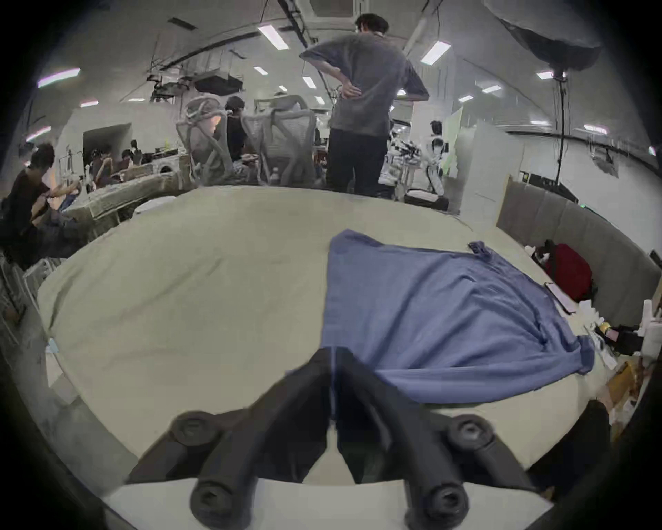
Please tell me whether the blue shirt at x=447, y=305 or the surface at x=327, y=187 is farther from the camera.
The surface at x=327, y=187.
For this image, determine the depth of the surface at x=389, y=203.
957 mm.
the surface at x=315, y=114 vs the surface at x=449, y=189, which is further away
The surface at x=449, y=189.
Quick check: how far is the surface at x=477, y=137 from the blue shirt at x=447, y=305?
3377 mm.
Okay, the surface at x=439, y=156 versus the surface at x=313, y=322: which one's closer to the camera?
The surface at x=313, y=322.
